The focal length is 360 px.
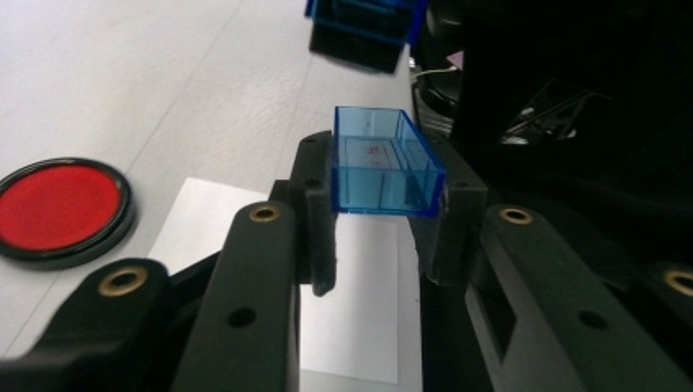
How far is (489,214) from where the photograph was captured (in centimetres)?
8.1

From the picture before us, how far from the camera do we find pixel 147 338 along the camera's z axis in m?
0.053

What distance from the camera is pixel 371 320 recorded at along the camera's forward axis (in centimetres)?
20.9

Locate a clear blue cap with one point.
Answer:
(384, 164)

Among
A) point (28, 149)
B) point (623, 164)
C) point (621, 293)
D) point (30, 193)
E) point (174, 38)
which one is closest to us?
point (621, 293)

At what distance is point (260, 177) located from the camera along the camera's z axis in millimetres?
252

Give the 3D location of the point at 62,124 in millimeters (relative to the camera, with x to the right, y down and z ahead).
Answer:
(-191, -48, 237)

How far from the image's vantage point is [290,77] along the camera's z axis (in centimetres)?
33.0

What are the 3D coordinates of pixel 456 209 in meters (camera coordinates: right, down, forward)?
(0.027, 0.003, 0.086)

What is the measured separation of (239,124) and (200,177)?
0.195 feet

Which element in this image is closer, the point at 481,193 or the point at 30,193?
the point at 481,193

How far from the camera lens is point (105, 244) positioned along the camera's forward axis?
0.190m

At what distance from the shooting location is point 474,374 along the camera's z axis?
206 millimetres

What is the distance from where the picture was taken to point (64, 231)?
0.184m

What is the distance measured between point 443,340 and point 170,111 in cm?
25.2

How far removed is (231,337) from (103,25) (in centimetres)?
36.9

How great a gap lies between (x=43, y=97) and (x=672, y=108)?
0.469 metres
